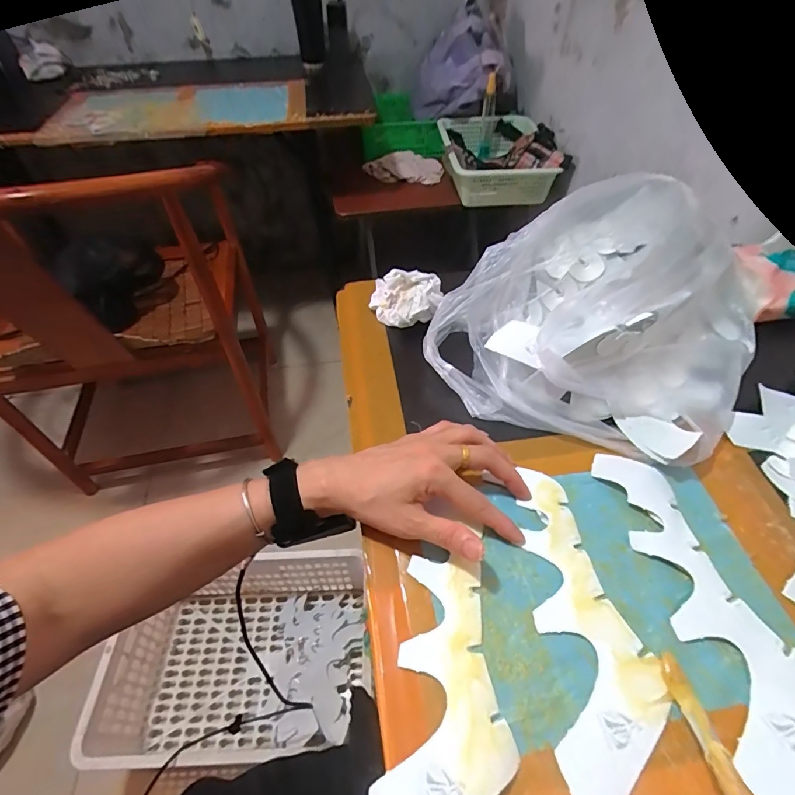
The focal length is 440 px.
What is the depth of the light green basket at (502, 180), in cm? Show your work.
Edges: (446, 169), (563, 169)
Physical size ≈ 32.1 cm
Size in pixels = 563 - 446 = 117 px
Depth = focal length × physical size / size in pixels = 440 × 32.1 / 117 = 120.7 cm
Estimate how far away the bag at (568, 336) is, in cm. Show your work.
Edges: (423, 339), (755, 339)
Physical size ≈ 32.9 cm
Size in pixels = 755 - 423 = 332 px
Depth = focal length × physical size / size in pixels = 440 × 32.9 / 332 = 43.6 cm
